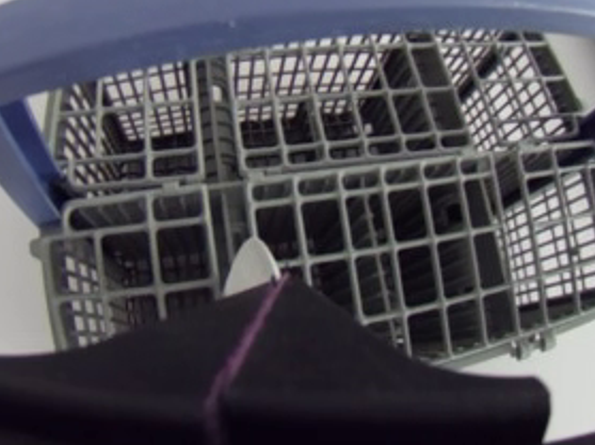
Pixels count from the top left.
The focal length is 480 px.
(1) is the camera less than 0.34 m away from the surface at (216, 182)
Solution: Yep
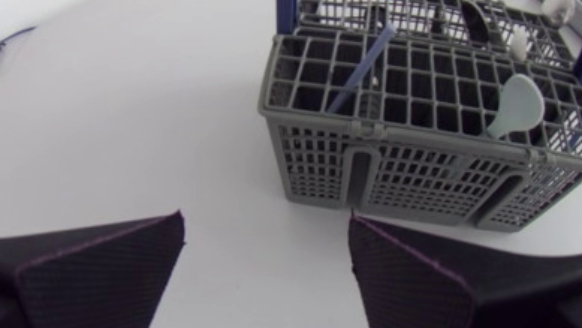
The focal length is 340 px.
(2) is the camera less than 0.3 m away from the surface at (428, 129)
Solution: Yep
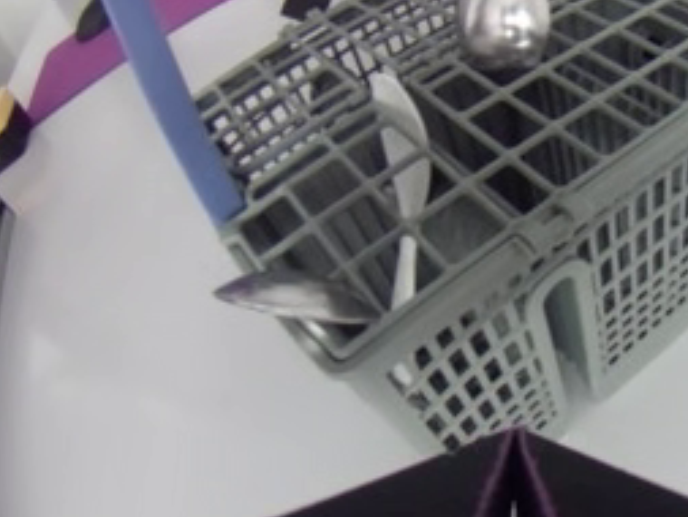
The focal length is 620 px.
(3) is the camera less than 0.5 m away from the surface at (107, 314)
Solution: Yep
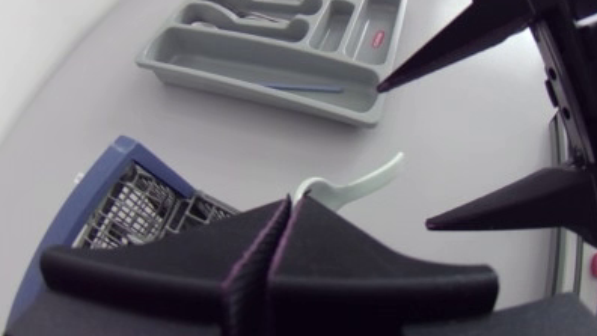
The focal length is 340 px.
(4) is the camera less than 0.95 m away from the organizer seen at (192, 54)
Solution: Yep
